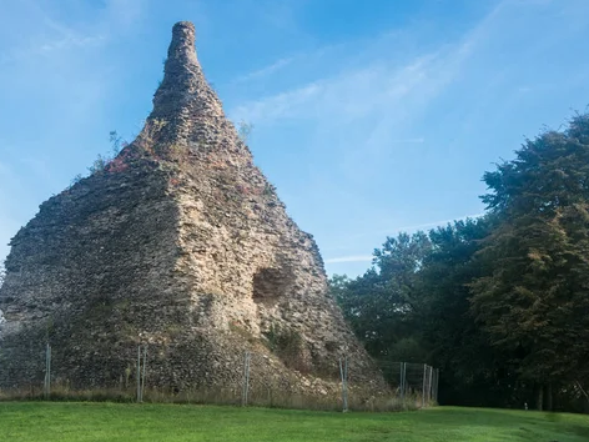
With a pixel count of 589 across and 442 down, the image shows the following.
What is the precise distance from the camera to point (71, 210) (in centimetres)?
3274

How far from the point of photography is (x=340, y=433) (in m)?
15.9

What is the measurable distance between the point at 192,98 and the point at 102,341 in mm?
14745

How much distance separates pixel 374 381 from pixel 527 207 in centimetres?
1097

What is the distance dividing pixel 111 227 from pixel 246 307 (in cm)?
671

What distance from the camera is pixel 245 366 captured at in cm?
2364

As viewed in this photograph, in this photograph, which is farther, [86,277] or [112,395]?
[86,277]

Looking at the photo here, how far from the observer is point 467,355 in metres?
35.6

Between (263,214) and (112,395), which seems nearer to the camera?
(112,395)

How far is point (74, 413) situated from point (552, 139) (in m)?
25.0

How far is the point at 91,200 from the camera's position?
32.4 metres

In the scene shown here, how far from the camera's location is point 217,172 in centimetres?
3293

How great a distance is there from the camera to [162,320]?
25.9 meters

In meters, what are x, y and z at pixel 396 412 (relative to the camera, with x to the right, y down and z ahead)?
(3.44, 6.49, 24.28)

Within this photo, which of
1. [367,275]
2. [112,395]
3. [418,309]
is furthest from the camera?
[367,275]

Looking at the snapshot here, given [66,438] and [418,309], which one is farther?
[418,309]

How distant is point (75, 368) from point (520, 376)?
743 inches

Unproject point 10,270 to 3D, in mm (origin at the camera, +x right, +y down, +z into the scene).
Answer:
(-12856, 2231, 32297)

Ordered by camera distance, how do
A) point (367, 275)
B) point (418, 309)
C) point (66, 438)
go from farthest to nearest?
point (367, 275)
point (418, 309)
point (66, 438)

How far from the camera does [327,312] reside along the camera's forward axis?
33.0 meters

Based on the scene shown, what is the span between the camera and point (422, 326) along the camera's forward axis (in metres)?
41.7

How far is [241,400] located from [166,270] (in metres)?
6.72

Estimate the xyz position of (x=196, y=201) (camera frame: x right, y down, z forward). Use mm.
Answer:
(-4065, -803, 29625)
